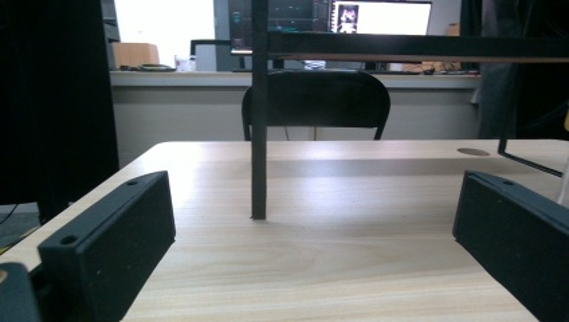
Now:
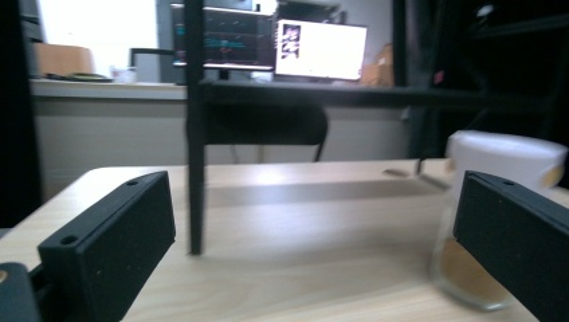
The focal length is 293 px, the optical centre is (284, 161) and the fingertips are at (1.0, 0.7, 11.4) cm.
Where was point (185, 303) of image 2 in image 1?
[251, 263]
